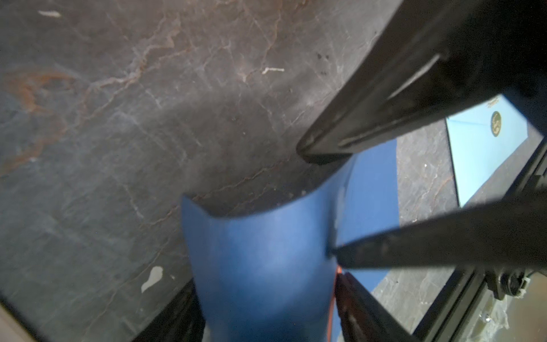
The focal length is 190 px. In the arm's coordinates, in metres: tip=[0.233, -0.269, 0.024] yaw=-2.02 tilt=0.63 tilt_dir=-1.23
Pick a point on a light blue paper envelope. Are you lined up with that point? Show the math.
Light blue paper envelope: pixel (481, 150)
Going straight down, the gripper lands at: (258, 264)
Offset right in the image ≈ 0.296 m
Offset up in the image ≈ 0.070 m
Image right, in the arm's axes = (cos(yaw), sin(yaw)) = (cos(-2.02), sin(-2.02)) = (-0.434, -0.901)
Image up, in the arm's axes = (-sin(yaw), cos(yaw)) = (0.901, -0.434)
Move = offset right * image right + offset up * image up = 0.296 * (-0.434, -0.901) + 0.070 * (0.901, -0.434) = (-0.065, -0.297) m
New position = tip + move = (0.233, -0.269) + (-0.065, -0.297) = (0.168, -0.566) m
Distance to move = sqrt((-0.065)^2 + (-0.297)^2) = 0.304 m
Lined up (within 0.02 m)? 0.304 >= 0.02, so no
